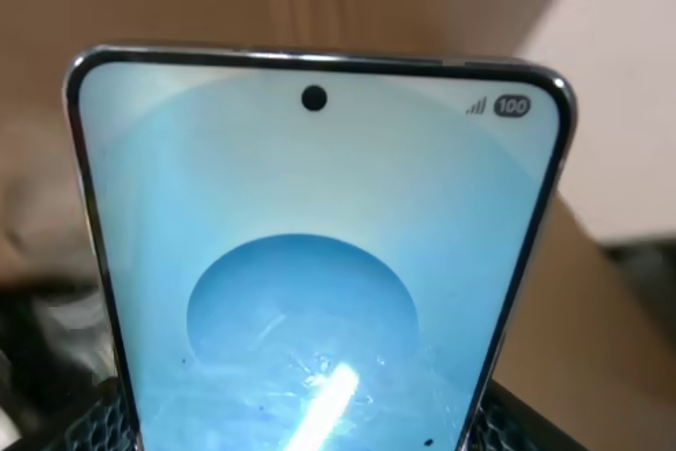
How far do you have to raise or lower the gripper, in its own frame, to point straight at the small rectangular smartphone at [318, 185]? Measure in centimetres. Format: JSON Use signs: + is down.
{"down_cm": -5.1}
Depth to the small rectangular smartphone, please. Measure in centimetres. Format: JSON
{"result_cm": 6.7}
